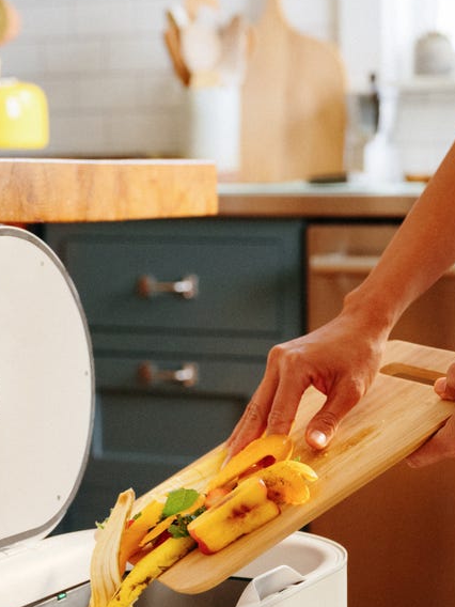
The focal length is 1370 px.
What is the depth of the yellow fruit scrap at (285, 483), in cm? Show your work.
Opposite edges: (260, 478), (317, 478)
Physical size ≈ 3.8 cm
Size in pixels = 317 - 260 = 57 px
Depth = focal length × physical size / size in pixels = 1370 × 3.8 / 57 = 91.3 cm
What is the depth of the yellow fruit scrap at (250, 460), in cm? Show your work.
Opposite edges: (205, 487), (292, 447)
Physical size ≈ 6.9 cm
Size in pixels = √((292 - 205)² + (487 - 447)²) = 96 px
Depth = focal length × physical size / size in pixels = 1370 × 6.9 / 96 = 98.5 cm
